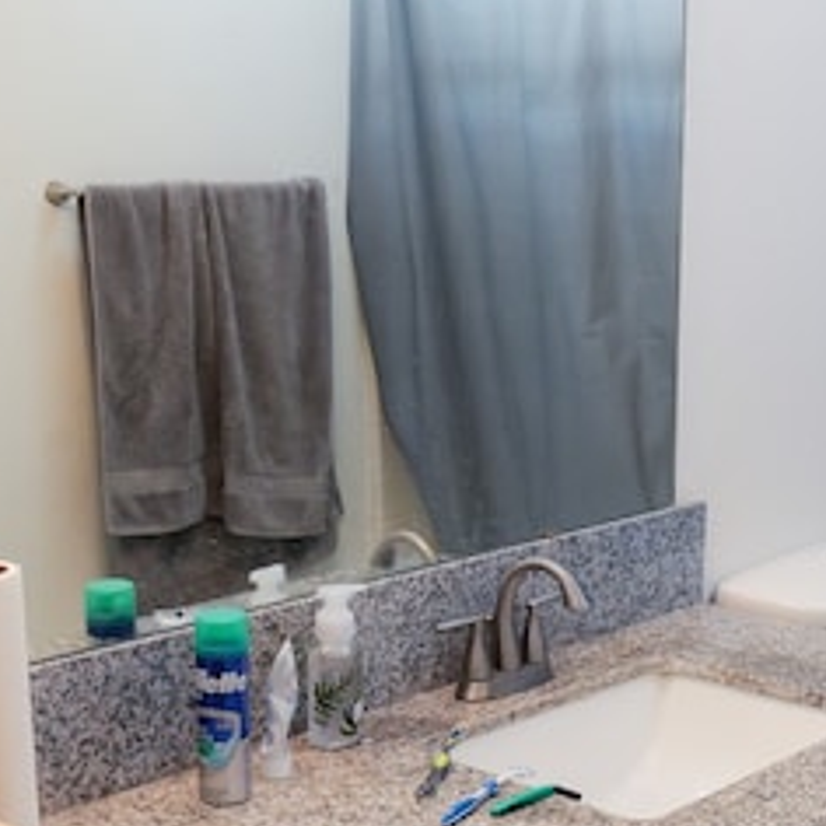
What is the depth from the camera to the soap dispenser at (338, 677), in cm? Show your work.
Edge pixels: (335, 584), (334, 750)
True size across the view ~ 17.0 cm
Size in pixels = sqrt((335 - 334)**2 + (750 - 584)**2) = 166 px
Focal length ~ 1640 px
Distance from the camera = focal length * true size / size in pixels = 1640 * 17.0 / 166 = 168.0 cm
